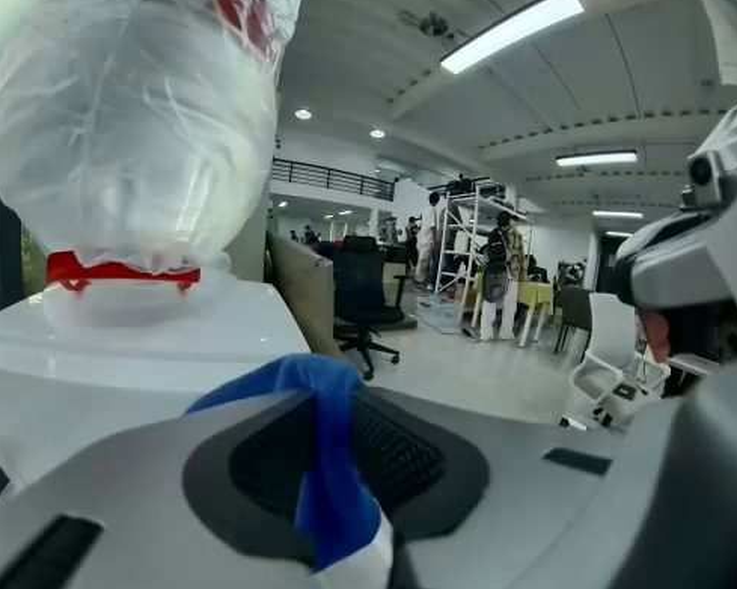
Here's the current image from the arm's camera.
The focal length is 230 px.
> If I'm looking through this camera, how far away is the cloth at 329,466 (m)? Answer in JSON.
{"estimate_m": 0.103}
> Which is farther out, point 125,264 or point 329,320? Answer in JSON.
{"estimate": "point 329,320"}
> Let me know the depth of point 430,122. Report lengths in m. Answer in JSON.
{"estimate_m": 2.808}
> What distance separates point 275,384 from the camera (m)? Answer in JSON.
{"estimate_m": 0.112}
